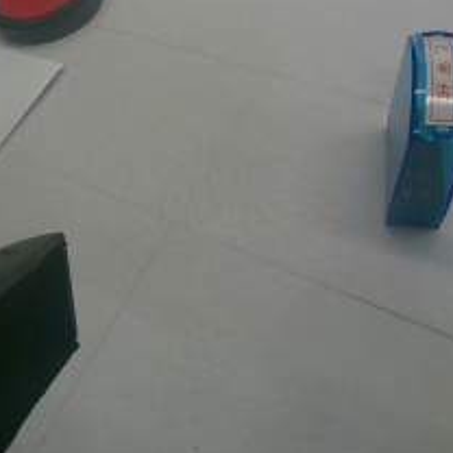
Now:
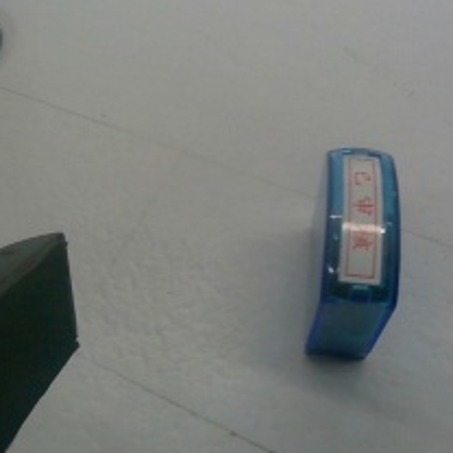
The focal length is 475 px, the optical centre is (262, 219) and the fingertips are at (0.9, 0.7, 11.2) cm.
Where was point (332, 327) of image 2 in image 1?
[413, 183]
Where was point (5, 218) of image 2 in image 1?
[120, 129]
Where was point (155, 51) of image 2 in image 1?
out of view
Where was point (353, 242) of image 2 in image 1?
[435, 94]
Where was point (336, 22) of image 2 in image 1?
out of view
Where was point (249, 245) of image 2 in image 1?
[331, 143]
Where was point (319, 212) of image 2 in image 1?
[402, 92]
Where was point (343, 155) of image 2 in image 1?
[422, 36]
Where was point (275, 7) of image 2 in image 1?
out of view
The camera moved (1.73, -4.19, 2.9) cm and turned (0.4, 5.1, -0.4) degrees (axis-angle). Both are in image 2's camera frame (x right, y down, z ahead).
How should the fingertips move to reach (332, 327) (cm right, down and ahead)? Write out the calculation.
Match in image 1: (413, 183)
Lens distortion: small
With the camera's turn undone = (413, 183) rotated by (-0.4, -5.1, 0.4) degrees = (368, 188)
Shift in y = 188 - 327 = -139 px
Pixels from centre = 188 - 219 = -31 px
Depth = (focal length × move down - pixels from centre × move ahead) / shift = (475 × (-4.19) - (-31) × 2.9) / (-139) = (-1990.25 - (-89.9)) / (-139) = -1900.35 / (-139) = 13.7 cm
Right of the camera = (x - centre x) × depth / focal length = (332 - 262) × 13.7 / 475 = 2.0 cm
Down from the camera = (y - centre y) × depth / focal length = (327 - 219) × 13.7 / 475 = 3.1 cm
Offset = (right, down, depth) - fingertips = (2.0, 3.1, 13.7) - (0.9, 0.7, 11.2) = (1.1, 2.4, 2.5) cm
Would closing now pinch that exact spot? no
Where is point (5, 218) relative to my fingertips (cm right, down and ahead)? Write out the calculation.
Match in image 1: (120, 129)
Lens distortion: small
With the camera's turn undone = (120, 129) rotated by (-0.4, -5.1, 0.4) degrees = (73, 128)
Shift in y = 128 - 218 = -90 px
Pixels from centre = 128 - 219 = -91 px
Depth = (focal length × move down - pixels from centre × move ahead) / shift = (475 × (-4.19) - (-91) × 2.9) / (-90) = (-1990.25 - (-263.9)) / (-90) = -1726.35 / (-90) = 19.2 cm
Right of the camera = (x - centre x) × depth / focal length = (5 - 262) × 19.2 / 475 = -10.4 cm
Down from the camera = (y - centre y) × depth / focal length = (218 - 219) × 19.2 / 475 = 0.0 cm
Offset = (right, down, depth) - fingertips = (-10.4, 0.0, 19.2) - (0.9, 0.7, 11.2) = (-11.3, -0.7, 8.0) cm
Would closing now pinch that exact spot? no
